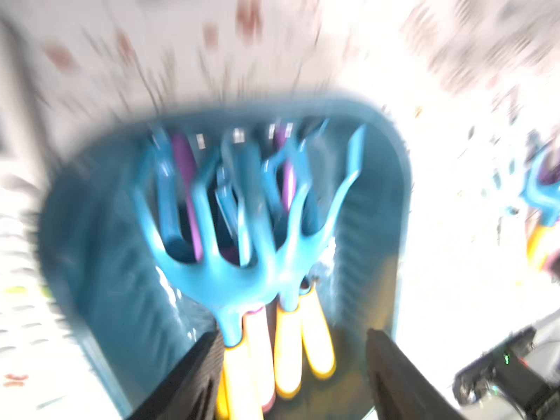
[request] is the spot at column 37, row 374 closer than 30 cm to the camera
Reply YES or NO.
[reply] YES
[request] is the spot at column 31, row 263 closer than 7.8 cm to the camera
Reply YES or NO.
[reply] NO
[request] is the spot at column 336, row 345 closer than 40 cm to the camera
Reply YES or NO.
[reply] YES
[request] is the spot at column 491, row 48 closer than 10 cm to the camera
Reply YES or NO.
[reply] NO
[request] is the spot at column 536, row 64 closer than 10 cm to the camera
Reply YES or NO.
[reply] NO
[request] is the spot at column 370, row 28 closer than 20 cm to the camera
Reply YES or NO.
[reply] YES
